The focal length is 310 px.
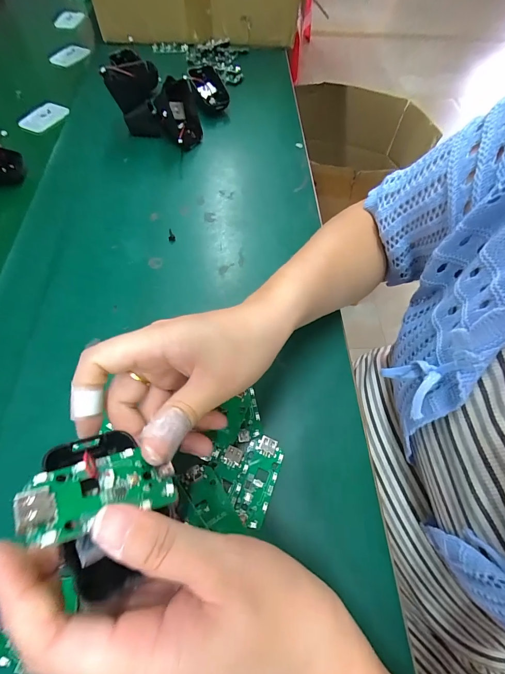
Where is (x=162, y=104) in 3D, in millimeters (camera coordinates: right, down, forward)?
(-113, -292, 394)

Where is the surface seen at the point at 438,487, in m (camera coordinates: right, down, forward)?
(0.138, 0.111, 0.232)

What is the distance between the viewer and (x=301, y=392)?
277 millimetres

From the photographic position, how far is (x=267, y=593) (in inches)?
4.70

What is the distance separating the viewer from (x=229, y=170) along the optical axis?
1.370 feet

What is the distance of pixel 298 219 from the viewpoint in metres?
0.38

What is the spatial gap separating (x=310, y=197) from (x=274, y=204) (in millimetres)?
49

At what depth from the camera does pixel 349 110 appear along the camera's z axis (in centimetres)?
93.0

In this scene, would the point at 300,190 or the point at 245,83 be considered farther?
the point at 245,83

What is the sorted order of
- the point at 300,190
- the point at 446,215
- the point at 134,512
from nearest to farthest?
the point at 134,512 < the point at 446,215 < the point at 300,190

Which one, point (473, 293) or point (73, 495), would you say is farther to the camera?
point (473, 293)

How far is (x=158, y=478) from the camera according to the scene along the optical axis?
0.16 metres

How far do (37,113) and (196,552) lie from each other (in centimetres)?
61.3

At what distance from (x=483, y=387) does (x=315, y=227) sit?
0.25 m

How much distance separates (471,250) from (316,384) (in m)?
0.15

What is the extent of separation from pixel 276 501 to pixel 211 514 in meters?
0.05

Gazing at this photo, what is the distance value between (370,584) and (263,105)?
2.017ft

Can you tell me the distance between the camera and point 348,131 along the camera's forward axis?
3.282 feet

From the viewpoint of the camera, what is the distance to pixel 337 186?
2.436 ft

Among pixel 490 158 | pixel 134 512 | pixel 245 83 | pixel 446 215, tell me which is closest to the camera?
pixel 134 512

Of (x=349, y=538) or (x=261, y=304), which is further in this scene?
(x=349, y=538)

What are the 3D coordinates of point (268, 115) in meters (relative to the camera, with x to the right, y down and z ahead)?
(0.025, -0.347, 0.490)

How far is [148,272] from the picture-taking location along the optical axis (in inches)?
13.14
